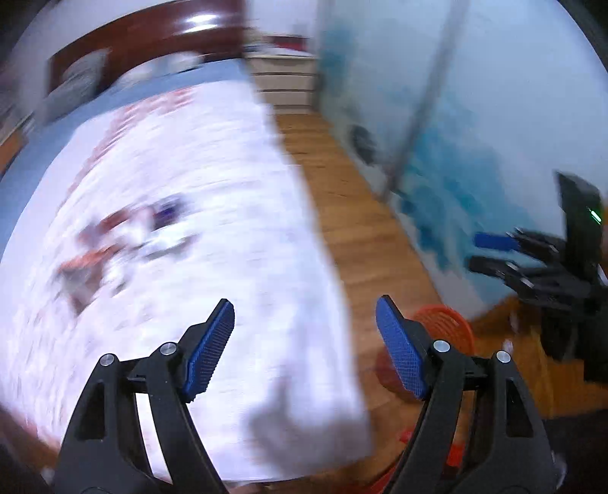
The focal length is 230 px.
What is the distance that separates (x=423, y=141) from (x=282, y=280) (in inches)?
34.23

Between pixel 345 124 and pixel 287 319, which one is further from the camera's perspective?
pixel 345 124

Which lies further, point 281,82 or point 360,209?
point 281,82

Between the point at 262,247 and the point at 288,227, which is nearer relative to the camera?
the point at 262,247

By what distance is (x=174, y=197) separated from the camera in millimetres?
338

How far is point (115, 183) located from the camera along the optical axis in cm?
37.6

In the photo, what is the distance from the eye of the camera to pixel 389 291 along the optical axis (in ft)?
2.82

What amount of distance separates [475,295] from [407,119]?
76.9 cm

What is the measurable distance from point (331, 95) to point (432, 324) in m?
1.57

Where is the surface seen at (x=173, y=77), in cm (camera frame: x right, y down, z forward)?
(-75.4, -96.6, 93.5)

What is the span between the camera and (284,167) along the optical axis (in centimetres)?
44.1

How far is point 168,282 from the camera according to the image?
24.2 centimetres

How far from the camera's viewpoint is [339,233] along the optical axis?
1.00 m

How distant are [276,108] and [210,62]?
646mm

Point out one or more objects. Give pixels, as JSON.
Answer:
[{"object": "red mesh basket", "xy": [444, 322]}]

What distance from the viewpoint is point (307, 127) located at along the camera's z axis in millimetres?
1570

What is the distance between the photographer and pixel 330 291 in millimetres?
304

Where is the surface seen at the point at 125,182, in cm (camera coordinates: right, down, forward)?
(-38.2, -13.2, 38.1)
